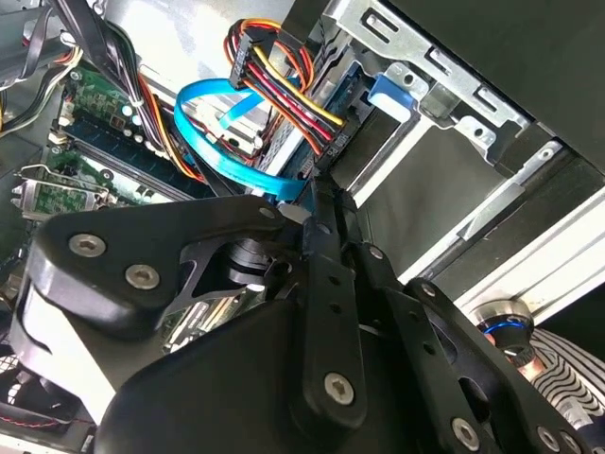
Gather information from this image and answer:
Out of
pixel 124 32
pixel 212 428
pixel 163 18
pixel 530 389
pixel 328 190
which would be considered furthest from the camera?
pixel 163 18

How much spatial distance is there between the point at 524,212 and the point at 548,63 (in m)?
0.06

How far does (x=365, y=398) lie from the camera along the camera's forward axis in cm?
6.4

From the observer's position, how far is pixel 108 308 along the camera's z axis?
6.5cm

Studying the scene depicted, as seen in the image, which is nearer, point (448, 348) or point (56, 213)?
point (448, 348)

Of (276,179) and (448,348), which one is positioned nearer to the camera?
(448,348)

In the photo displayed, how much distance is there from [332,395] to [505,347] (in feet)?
1.34

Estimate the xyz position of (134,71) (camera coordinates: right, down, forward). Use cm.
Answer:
(-9.9, -9.1, 22.1)

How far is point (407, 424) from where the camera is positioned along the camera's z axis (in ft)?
0.23

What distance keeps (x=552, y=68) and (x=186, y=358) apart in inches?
5.19

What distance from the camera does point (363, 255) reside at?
12.2cm

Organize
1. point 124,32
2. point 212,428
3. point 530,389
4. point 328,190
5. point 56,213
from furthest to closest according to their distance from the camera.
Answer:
point 56,213 → point 124,32 → point 328,190 → point 530,389 → point 212,428

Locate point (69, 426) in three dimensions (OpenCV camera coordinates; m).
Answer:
(-0.191, 0.166, 0.307)

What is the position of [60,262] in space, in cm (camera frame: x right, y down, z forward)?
(-4.2, 0.6, 6.5)

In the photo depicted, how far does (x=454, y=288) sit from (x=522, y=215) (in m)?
0.04

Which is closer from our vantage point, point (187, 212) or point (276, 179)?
point (187, 212)

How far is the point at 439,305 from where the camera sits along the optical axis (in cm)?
11.1

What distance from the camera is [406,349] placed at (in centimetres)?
8.1

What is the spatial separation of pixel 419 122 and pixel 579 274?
36.2 centimetres

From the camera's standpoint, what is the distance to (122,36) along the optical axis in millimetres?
219

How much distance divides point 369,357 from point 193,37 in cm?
27.4

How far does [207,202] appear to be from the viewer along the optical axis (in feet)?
0.33

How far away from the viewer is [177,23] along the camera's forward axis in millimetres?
272
